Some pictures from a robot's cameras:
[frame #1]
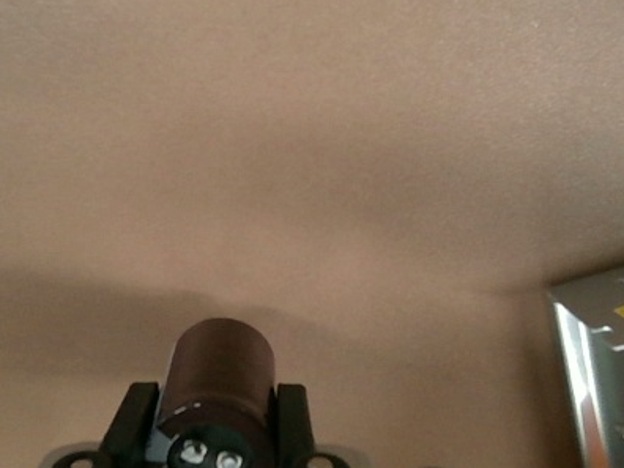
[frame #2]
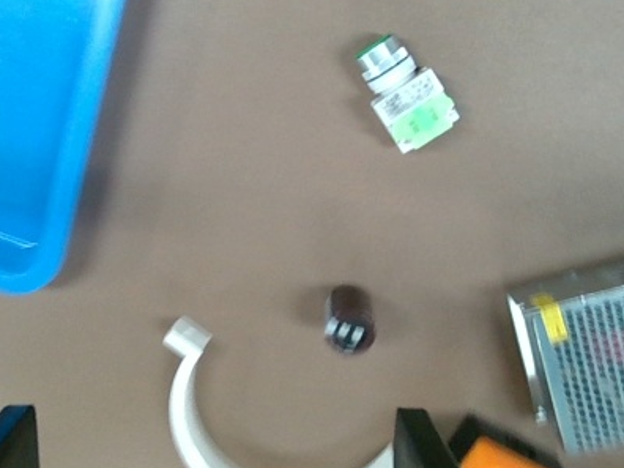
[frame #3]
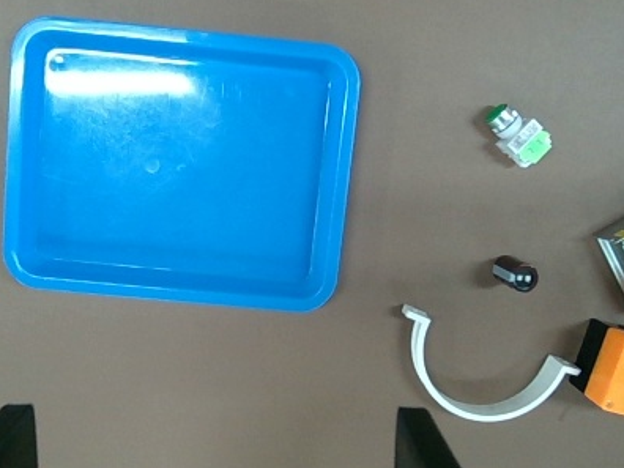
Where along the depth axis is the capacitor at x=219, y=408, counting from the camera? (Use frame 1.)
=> 13.3 cm
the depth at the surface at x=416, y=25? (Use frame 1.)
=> 17.0 cm
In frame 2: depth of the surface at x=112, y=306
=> 41.2 cm
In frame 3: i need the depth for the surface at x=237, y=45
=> 57.3 cm
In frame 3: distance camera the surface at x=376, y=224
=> 64.4 cm
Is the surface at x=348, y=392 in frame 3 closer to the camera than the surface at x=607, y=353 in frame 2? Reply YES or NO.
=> NO
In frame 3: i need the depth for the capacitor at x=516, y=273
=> 62.3 cm
